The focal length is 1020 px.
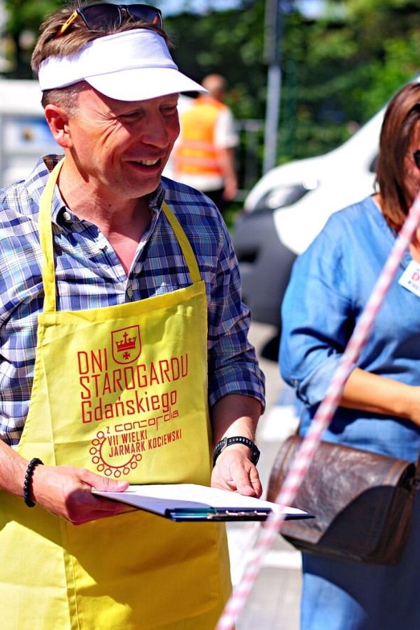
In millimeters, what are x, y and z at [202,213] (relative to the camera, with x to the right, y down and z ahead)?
(-17, -232, 2331)

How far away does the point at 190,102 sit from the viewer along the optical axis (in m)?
12.0

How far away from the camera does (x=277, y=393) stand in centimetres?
732

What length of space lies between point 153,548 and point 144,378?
353mm

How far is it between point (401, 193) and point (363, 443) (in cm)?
69

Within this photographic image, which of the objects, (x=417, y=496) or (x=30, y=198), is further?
(x=417, y=496)

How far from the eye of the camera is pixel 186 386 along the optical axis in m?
2.15

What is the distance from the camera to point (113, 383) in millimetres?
2039

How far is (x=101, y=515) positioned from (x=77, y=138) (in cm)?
76

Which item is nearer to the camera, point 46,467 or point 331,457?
point 46,467

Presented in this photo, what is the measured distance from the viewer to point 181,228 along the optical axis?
7.36ft

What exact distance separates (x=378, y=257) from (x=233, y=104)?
59.4 feet

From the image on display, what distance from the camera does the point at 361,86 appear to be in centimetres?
2035

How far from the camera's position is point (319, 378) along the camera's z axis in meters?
2.72

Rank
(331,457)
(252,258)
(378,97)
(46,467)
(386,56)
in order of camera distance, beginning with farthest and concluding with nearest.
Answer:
1. (386,56)
2. (378,97)
3. (252,258)
4. (331,457)
5. (46,467)

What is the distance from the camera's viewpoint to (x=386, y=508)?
262 cm

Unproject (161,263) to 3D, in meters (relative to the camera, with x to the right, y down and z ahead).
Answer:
(-0.10, -0.11, 2.17)

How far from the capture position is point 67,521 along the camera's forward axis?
202 cm

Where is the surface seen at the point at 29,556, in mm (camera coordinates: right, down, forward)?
(-362, 485, 2048)

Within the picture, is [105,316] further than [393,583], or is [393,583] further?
[393,583]

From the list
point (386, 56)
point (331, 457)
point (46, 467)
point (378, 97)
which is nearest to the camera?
point (46, 467)

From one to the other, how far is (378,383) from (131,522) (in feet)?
2.88

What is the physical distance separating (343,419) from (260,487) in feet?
2.30
